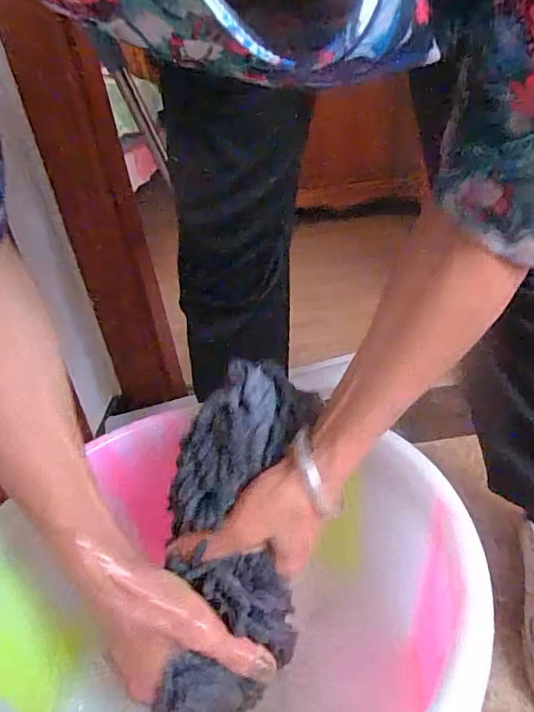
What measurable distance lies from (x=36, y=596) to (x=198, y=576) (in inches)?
5.94

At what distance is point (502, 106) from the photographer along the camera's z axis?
0.226 metres

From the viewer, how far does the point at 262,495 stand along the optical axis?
328mm

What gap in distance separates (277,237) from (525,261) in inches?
13.65

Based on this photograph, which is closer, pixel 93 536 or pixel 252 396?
pixel 93 536

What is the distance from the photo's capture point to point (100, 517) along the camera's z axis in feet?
1.036

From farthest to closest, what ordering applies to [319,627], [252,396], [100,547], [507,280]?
1. [319,627]
2. [252,396]
3. [100,547]
4. [507,280]

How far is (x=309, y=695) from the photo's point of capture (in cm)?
38.2

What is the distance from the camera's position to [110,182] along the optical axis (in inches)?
30.67

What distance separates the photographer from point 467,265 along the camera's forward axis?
278 mm

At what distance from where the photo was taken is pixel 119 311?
2.655ft

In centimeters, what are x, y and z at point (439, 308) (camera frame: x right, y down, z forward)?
(10.3, -2.7, 28.9)

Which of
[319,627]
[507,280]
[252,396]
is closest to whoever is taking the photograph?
[507,280]

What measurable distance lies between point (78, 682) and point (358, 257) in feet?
3.983

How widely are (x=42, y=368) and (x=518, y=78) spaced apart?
297mm

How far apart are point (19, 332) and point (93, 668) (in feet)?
0.866

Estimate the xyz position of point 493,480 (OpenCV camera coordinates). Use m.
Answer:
(0.284, 0.154, 0.595)

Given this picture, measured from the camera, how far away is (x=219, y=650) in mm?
311

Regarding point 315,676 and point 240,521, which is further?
point 315,676

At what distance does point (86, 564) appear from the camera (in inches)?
11.85

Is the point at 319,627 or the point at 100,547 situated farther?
the point at 319,627

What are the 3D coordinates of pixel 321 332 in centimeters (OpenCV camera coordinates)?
(16.3, -6.4, 140.3)

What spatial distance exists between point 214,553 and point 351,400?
0.131 meters
